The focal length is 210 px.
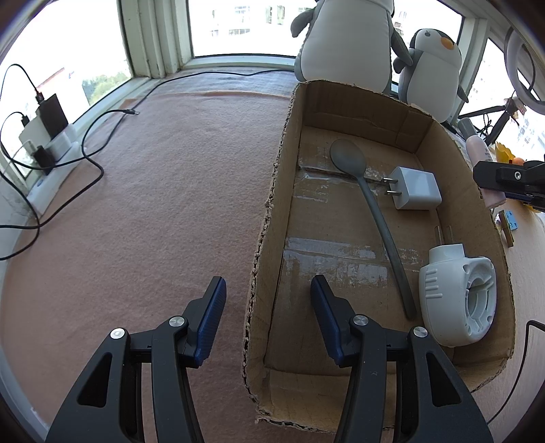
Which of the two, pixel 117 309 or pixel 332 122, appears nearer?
pixel 117 309

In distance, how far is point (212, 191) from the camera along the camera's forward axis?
174mm

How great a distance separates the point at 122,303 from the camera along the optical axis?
0.120m

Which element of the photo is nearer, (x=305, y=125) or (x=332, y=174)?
(x=332, y=174)

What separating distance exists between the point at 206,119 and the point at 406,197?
24.4 centimetres

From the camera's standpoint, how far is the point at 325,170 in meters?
0.183

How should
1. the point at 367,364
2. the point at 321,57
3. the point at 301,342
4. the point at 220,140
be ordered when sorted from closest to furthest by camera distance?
the point at 367,364, the point at 301,342, the point at 220,140, the point at 321,57

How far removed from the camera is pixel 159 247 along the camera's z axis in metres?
0.146

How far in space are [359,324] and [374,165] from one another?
0.573ft

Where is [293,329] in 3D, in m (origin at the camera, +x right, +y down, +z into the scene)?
(0.015, 0.061, 0.115)

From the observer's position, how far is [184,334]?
0.237 feet

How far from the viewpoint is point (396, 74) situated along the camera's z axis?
11.76 inches

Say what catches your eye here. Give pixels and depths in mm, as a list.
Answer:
- grey spoon [375,211]: 151 mm
- white charger [414,187]: 147 mm
- cardboard box [273,204]: 92 mm

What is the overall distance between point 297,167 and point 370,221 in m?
0.081

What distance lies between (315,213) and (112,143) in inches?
11.53

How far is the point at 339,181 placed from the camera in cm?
17.9

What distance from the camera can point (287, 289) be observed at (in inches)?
5.05

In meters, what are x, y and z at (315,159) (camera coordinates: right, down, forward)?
(0.045, -0.064, 0.190)
